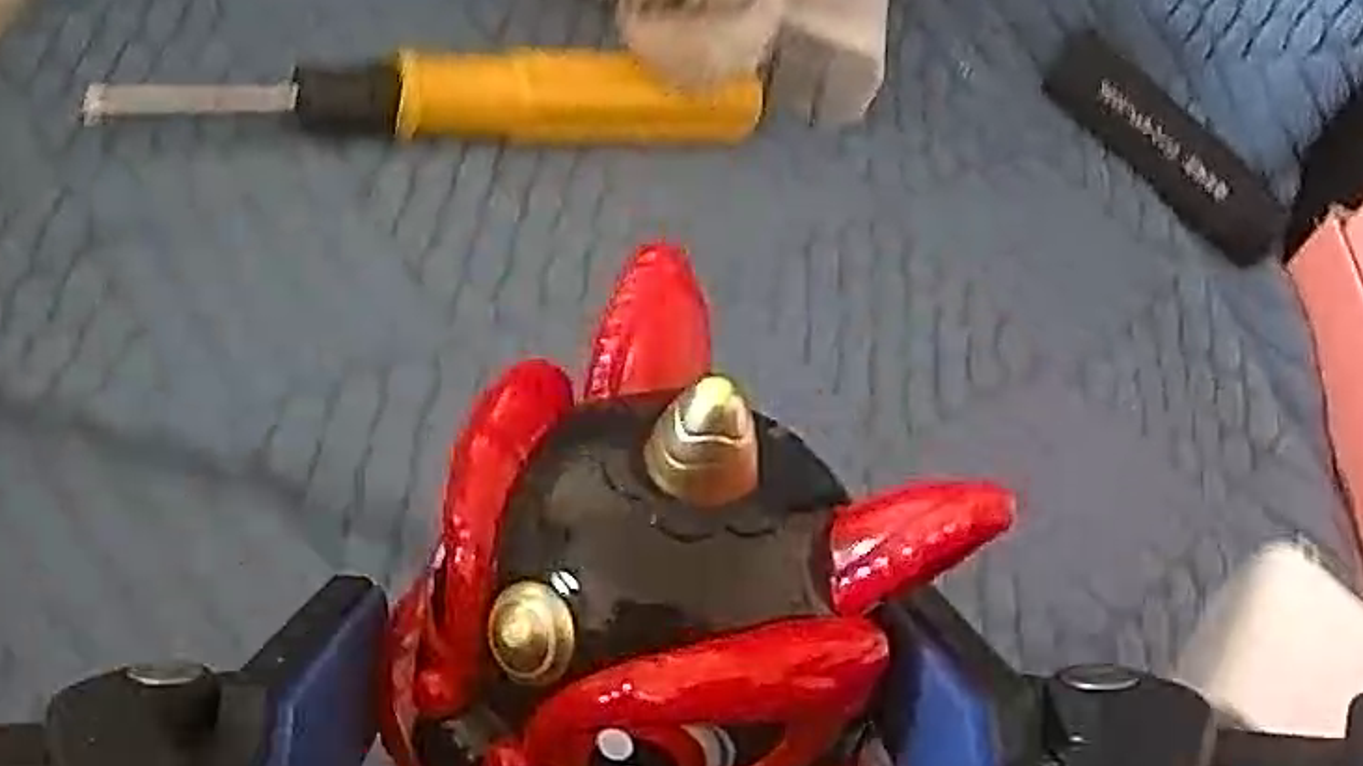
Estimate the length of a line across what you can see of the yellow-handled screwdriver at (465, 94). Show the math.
Actual size ~ 16.1 cm
Edge pixels: (92, 86), (767, 102)
Apparent size = sqrt((767 - 92)**2 + (102 - 86)**2) = 675 px
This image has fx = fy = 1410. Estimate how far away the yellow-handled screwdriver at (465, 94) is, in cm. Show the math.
Depth = focal length * actual size / apparent size = 1410 * 16.1 / 675 = 33.6 cm
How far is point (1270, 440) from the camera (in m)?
0.35
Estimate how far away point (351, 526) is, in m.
0.25
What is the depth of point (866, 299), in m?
0.34
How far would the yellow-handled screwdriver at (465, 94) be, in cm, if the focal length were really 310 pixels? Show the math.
Depth = focal length * actual size / apparent size = 310 * 16.1 / 675 = 7.4 cm
